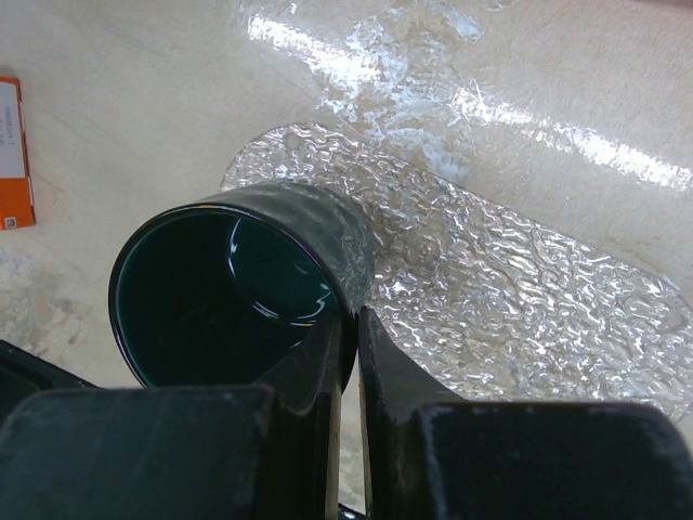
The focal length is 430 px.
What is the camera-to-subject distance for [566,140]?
21.5 centimetres

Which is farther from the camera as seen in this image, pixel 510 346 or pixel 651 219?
pixel 510 346

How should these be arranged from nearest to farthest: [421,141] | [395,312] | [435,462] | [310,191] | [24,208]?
[435,462] < [310,191] < [421,141] < [395,312] < [24,208]

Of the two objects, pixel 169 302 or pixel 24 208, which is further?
pixel 24 208

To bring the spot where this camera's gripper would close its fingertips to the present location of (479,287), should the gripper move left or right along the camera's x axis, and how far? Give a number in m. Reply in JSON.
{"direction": "right", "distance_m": 0.072}

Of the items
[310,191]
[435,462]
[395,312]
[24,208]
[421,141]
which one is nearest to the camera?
[435,462]

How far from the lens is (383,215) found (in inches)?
9.62

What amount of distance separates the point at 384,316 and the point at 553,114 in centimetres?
14.3

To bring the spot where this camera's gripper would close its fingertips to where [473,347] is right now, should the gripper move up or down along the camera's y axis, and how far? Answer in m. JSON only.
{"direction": "down", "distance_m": 0.030}

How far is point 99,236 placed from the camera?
293 mm

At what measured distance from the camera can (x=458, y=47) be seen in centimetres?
21.6

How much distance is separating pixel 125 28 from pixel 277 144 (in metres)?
0.118

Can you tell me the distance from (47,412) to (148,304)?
0.429 feet

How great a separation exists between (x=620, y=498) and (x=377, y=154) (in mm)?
222

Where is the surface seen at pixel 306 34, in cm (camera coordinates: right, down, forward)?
(-2.6, -12.7, 23.1)

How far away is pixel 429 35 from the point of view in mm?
217

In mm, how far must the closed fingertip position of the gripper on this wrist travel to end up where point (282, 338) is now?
57

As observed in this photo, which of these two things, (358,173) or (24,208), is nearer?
(358,173)

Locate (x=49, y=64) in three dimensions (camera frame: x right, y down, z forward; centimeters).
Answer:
(-19.6, -12.9, 26.9)

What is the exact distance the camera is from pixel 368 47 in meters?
0.225

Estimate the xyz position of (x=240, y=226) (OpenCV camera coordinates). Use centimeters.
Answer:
(-5.2, -1.8, 19.3)

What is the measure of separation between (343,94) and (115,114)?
0.491 ft

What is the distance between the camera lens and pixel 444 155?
23.0 cm

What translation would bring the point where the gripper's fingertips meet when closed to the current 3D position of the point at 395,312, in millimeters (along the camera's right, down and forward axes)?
(26, 10, 107)

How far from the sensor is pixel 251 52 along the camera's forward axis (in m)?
0.240

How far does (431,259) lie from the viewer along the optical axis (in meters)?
0.244

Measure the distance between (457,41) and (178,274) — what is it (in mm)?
176
